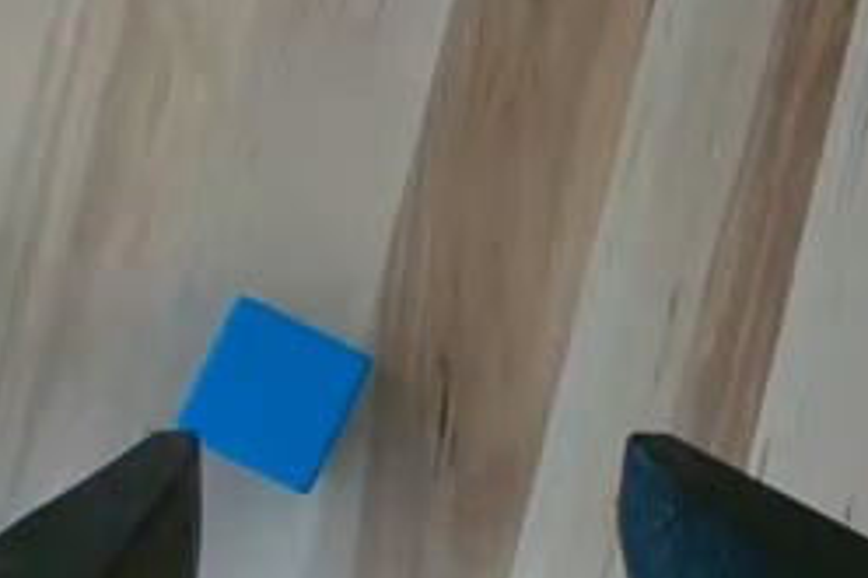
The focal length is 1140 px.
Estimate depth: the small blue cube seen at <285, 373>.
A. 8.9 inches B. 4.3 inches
A
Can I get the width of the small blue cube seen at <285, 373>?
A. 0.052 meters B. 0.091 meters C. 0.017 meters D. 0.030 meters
D
